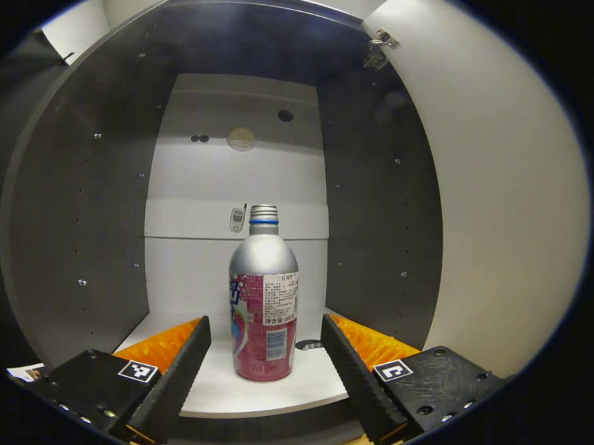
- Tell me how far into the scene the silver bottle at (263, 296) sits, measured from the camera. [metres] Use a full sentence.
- From where the picture was taken, the silver bottle at (263, 296) is about 0.151 m away.
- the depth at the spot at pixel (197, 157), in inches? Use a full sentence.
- The spot at pixel (197, 157) lies at roughly 13.8 in from the camera.
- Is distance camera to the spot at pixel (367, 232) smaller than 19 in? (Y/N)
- Y
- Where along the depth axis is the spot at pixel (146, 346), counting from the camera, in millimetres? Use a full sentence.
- The z-distance from the camera to the spot at pixel (146, 346) is 81 mm.
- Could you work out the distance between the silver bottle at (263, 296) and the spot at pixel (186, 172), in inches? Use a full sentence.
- The Euclidean distance from the silver bottle at (263, 296) to the spot at pixel (186, 172) measures 11.8 in.
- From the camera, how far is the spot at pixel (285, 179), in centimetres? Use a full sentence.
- The camera sees the spot at pixel (285, 179) at a depth of 40.3 cm.
